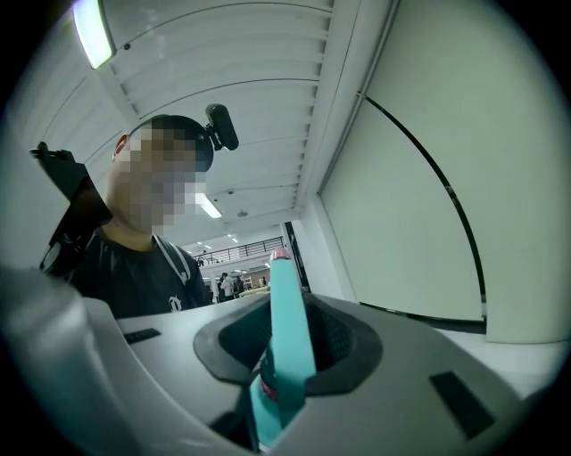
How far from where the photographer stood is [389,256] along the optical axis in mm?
1184

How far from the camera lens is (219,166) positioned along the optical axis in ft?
5.637

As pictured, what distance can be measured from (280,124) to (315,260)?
8.905 feet

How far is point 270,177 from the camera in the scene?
2.277 m

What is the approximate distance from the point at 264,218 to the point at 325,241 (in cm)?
177.1

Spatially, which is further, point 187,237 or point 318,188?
point 187,237

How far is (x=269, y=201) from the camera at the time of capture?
9.781 ft

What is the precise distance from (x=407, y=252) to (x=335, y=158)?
4.748ft

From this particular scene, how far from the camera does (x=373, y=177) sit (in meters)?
1.177

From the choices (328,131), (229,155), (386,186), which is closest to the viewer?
(386,186)

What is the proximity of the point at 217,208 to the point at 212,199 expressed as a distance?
360 millimetres

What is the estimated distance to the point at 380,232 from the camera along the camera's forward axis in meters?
1.264

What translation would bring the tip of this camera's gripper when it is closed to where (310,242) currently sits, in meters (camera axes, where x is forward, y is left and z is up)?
(3.062, -0.503, -0.305)

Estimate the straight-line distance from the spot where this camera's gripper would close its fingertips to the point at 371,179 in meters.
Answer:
1.493

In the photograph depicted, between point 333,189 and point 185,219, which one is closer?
point 333,189

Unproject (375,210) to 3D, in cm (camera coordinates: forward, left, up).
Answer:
(127.5, -90.5, 18.0)

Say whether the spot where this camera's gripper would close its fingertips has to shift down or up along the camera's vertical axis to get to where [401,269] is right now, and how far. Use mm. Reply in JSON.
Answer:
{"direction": "down", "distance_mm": 349}

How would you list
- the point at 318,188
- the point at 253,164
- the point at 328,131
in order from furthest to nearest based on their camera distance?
the point at 318,188, the point at 253,164, the point at 328,131

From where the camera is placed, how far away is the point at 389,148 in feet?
2.919

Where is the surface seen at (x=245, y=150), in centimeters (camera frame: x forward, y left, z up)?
(162.6, 58.6, 105.2)

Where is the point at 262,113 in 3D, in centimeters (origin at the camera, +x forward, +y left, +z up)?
(122.3, 29.5, 127.7)

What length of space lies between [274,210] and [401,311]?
10.297 feet

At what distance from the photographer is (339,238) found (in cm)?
218.3

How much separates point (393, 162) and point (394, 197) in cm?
30.0

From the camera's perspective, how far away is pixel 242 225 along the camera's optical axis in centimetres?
334.3

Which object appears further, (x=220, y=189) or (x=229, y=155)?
(x=220, y=189)

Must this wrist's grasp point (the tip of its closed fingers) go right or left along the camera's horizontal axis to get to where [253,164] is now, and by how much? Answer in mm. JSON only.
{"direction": "left", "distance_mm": 530}
